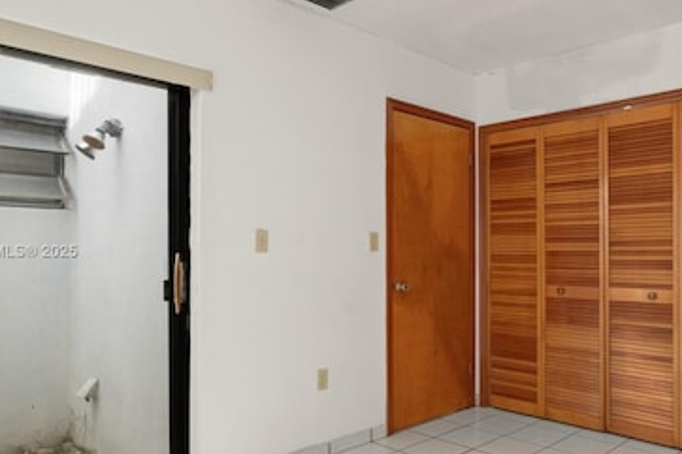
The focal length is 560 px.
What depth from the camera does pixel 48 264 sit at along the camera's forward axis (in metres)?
2.63

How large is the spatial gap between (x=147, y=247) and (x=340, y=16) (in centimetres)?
166

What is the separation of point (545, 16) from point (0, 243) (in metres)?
2.91

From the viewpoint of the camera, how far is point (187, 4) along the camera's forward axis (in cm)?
289

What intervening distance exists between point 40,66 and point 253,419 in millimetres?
1868

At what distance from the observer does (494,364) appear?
4.10m

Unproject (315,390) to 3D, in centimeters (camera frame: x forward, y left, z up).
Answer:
(325, 13, -94)

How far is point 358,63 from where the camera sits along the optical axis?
3541 mm

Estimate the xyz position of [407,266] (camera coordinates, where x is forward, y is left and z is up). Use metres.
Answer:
(3.77, -0.47, -0.27)

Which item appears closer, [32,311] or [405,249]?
[32,311]

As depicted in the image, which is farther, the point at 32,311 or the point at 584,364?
the point at 584,364

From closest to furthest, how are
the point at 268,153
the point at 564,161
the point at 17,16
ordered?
the point at 17,16 → the point at 268,153 → the point at 564,161

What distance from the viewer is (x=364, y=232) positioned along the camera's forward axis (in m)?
3.53

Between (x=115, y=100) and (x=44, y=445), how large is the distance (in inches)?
61.9

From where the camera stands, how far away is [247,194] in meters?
3.03

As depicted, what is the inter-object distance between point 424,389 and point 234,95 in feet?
7.39

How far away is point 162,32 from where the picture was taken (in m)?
2.82

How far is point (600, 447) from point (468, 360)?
1.20m

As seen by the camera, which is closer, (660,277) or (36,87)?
(36,87)

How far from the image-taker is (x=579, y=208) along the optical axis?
11.8ft

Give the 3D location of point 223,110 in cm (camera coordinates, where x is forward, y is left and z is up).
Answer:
(298, 56, 57)

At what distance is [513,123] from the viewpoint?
13.2ft

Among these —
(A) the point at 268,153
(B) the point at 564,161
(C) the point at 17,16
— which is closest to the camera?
(C) the point at 17,16
